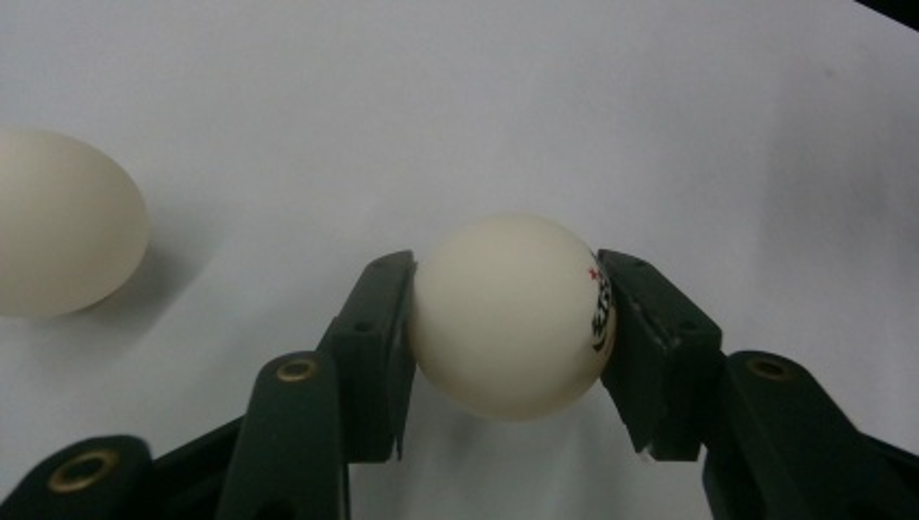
A gripper closing on the white table tennis ball at (512, 321) needs an opening of about 3.2 centimeters.
The white table tennis ball at (512, 321) has a depth from the camera of 6.5 centimeters.
